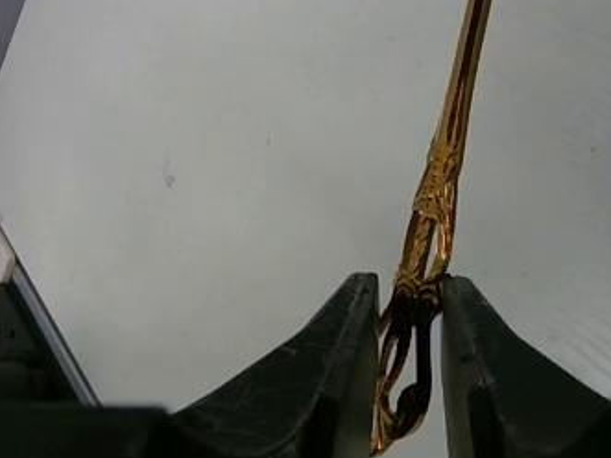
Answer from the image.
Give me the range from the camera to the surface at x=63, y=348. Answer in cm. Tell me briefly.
Its depth is about 49.1 centimetres.

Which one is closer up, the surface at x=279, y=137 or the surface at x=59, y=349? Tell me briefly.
The surface at x=279, y=137 is in front.

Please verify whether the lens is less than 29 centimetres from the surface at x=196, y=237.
no

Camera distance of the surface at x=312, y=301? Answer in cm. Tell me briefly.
32.7 centimetres or so.

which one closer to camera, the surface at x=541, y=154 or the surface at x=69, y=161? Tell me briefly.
It's the surface at x=541, y=154.

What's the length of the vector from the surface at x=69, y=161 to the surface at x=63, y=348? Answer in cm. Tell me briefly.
Roughly 12.5 centimetres.

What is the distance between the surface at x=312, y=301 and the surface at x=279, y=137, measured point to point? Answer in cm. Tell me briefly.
I'd say 8.3 centimetres.

